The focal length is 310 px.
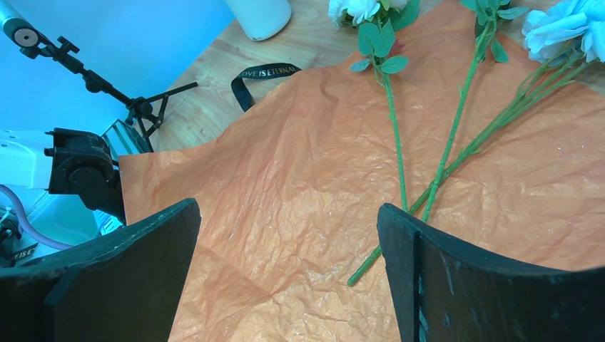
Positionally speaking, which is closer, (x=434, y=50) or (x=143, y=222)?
(x=143, y=222)

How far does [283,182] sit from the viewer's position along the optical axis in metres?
0.375

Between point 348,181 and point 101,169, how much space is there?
12.56 inches

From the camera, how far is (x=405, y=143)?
0.335m

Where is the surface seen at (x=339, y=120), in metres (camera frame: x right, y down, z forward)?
(0.052, -0.063, 0.393)

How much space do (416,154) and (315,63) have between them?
0.783 ft

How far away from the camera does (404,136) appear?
0.340 meters

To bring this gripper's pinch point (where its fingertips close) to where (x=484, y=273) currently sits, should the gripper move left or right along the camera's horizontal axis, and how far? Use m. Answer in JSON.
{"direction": "right", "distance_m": 0.043}

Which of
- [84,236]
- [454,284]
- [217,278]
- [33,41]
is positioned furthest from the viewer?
[84,236]

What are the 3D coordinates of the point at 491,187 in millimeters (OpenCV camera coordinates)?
(172, 16, 272)

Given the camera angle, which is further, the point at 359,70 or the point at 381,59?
the point at 359,70

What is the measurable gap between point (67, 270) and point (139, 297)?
0.033 meters

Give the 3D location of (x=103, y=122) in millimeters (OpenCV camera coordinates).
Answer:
(-444, -107, 689)

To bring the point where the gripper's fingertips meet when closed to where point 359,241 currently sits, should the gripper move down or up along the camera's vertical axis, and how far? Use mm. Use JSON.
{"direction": "down", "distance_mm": 54}

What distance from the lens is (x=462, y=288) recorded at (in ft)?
0.227

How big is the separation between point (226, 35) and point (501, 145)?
586 mm

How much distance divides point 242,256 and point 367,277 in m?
0.149

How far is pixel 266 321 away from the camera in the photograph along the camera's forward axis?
300 millimetres

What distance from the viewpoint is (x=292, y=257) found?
0.325 metres

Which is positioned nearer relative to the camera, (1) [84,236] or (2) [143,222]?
(2) [143,222]

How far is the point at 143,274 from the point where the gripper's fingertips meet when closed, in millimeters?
70

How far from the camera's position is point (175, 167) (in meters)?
0.460

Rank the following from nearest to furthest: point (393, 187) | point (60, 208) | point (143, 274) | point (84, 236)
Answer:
point (143, 274) → point (393, 187) → point (84, 236) → point (60, 208)

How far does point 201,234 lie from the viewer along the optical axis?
0.403 meters

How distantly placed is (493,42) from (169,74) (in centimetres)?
64.4

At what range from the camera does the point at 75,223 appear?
1.816 feet

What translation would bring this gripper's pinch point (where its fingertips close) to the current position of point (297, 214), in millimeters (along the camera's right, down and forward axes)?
(3, 33, 198)
